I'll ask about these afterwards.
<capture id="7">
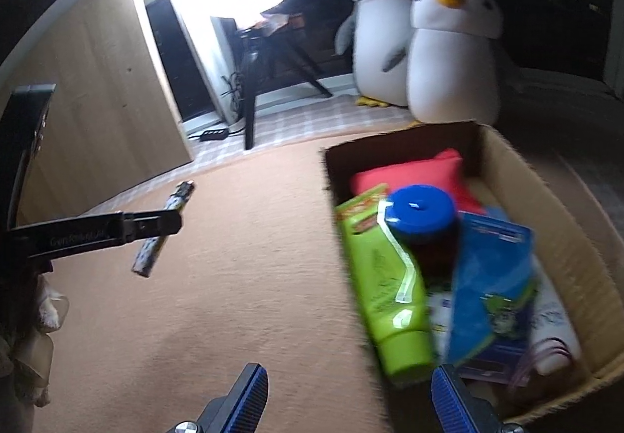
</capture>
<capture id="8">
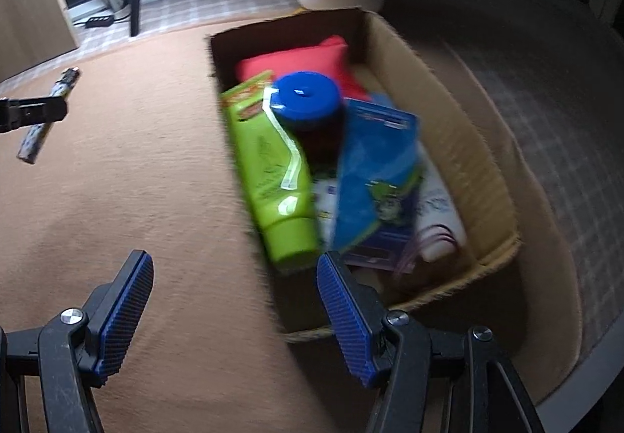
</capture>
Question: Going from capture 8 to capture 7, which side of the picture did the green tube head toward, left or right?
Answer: Right

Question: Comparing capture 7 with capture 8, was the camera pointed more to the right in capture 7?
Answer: No

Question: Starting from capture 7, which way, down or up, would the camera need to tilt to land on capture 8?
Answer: Down

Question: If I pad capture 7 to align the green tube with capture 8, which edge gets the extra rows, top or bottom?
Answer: Bottom

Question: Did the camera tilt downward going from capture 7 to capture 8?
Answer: Yes

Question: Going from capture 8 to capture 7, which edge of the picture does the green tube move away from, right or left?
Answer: Left

